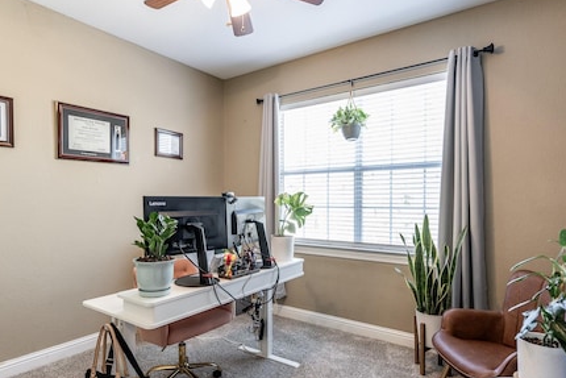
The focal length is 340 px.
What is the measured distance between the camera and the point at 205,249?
1.86m

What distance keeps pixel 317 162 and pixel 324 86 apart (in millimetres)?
727

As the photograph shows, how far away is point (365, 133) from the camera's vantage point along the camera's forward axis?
10.7 ft

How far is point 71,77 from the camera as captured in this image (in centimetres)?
271

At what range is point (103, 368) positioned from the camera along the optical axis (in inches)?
60.1

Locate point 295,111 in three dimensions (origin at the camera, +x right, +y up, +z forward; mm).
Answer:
(115, 801, 3753)

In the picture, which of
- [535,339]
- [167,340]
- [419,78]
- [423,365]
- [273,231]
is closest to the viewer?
[535,339]

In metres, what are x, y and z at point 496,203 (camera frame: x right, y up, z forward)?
(1.55, -0.12, 2.61)

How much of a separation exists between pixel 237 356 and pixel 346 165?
6.49ft

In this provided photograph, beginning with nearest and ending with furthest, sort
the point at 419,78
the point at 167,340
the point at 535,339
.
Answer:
the point at 535,339 → the point at 167,340 → the point at 419,78

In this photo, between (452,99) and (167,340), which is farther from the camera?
(452,99)

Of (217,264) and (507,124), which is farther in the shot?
(507,124)

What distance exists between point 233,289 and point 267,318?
0.73 m

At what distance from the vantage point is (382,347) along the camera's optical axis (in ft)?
9.26

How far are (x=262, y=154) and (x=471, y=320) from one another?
239 cm

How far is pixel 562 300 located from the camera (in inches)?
51.9

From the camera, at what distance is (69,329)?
2.55 m

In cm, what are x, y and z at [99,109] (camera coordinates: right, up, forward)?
(-154, 65, 285)

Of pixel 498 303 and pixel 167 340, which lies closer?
pixel 167 340

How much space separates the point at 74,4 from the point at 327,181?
2509mm

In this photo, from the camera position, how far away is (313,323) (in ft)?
11.0

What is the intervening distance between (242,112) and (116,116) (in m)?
1.46

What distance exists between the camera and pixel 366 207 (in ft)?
10.6
